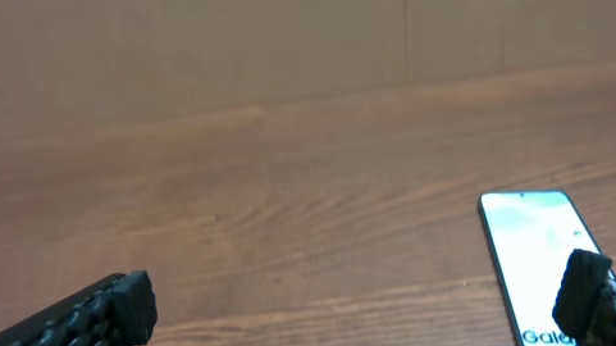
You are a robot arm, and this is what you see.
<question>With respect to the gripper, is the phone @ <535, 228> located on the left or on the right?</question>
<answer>Right</answer>
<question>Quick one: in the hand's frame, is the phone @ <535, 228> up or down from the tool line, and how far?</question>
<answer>133 millimetres down</answer>
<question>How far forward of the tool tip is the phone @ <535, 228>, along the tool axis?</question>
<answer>201 millimetres</answer>
